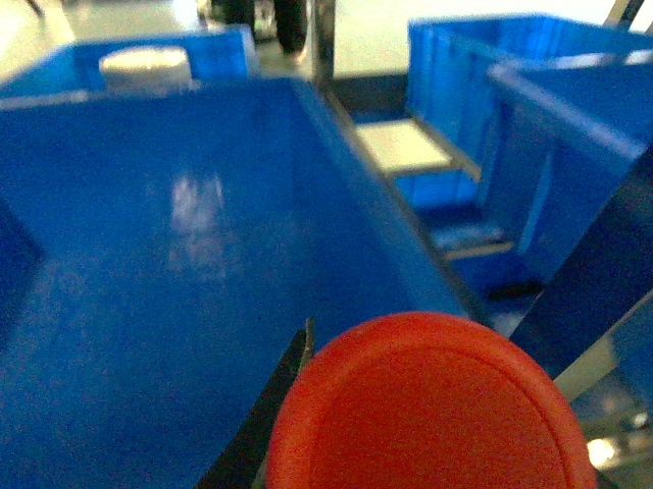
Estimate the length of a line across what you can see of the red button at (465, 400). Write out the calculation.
Actual size: about 4.4 cm
Edges: (285, 400), (564, 400)
Size in pixels = 564 - 285 = 279 px
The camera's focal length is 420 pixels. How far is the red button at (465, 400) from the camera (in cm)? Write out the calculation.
Distance = focal length * actual size / size in pixels = 420 * 4.4 / 279 = 6.6 cm
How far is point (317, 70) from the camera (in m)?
0.819
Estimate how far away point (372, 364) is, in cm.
6.7
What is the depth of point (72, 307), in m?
0.411
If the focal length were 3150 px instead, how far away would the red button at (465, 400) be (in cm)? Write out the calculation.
Distance = focal length * actual size / size in pixels = 3150 * 4.4 / 279 = 49.7 cm
